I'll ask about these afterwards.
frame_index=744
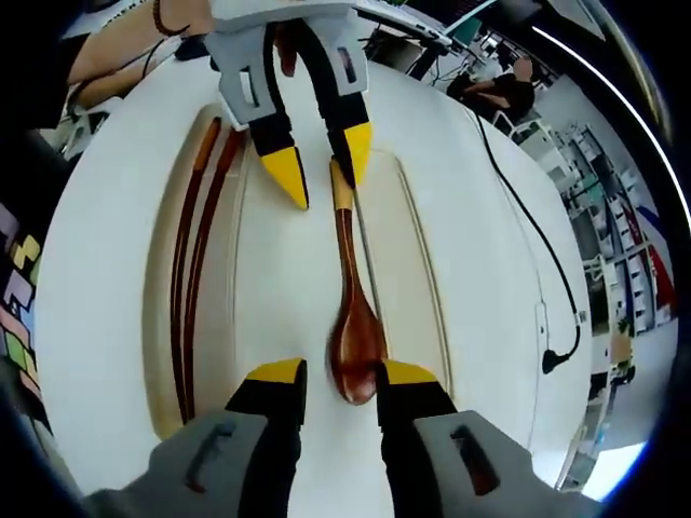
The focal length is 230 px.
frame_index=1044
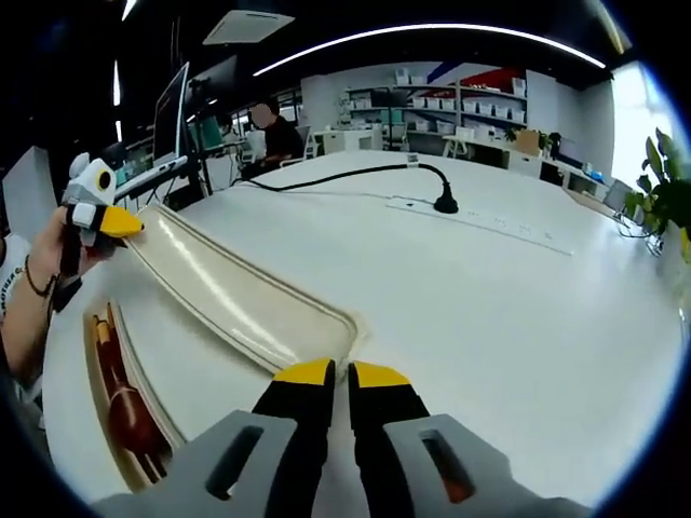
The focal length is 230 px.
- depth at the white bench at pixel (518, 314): 14 centimetres
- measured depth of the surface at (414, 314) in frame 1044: 15 centimetres
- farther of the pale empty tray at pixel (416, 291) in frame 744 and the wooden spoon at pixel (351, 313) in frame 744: the pale empty tray
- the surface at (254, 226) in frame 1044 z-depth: 31 centimetres
